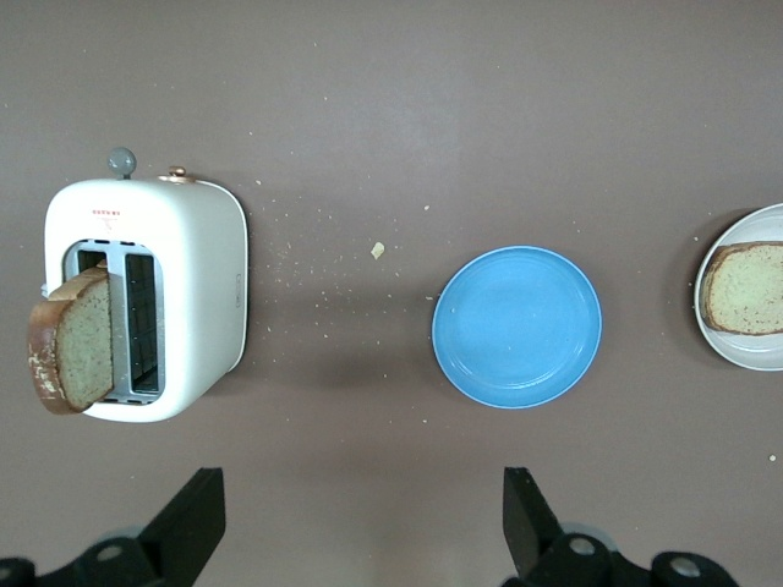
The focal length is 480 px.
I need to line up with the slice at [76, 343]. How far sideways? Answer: 24.4 centimeters to the left
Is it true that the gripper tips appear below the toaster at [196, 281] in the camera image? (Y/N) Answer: Y
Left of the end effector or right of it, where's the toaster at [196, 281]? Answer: left
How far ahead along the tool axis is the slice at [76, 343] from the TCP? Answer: 21.1 centimeters
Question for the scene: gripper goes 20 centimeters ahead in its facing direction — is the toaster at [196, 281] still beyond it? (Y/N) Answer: Y
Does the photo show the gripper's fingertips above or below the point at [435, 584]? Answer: above
